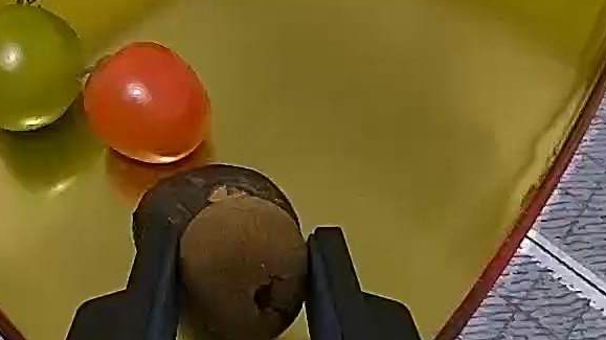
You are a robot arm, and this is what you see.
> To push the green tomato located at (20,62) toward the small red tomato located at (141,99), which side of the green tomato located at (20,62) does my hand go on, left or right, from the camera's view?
Left.
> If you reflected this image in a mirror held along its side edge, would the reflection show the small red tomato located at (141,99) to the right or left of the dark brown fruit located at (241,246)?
Right.
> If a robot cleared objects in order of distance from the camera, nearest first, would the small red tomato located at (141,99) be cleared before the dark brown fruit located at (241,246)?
No.
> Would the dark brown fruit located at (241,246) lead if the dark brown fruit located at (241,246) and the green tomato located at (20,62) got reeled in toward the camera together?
Yes.
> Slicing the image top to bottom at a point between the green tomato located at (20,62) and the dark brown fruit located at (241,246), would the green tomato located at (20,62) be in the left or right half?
Left.
